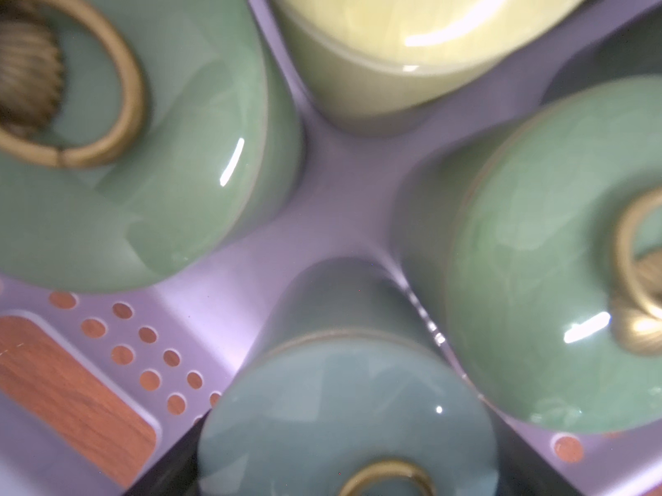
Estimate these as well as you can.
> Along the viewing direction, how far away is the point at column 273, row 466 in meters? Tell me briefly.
Somewhere near 0.060 meters.
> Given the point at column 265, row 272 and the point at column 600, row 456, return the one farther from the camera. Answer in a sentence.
The point at column 265, row 272 is further.
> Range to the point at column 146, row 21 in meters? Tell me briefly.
Close to 0.050 meters.
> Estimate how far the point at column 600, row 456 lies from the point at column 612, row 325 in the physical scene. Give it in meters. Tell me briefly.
~0.065 meters
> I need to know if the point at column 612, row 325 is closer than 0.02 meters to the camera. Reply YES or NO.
NO.
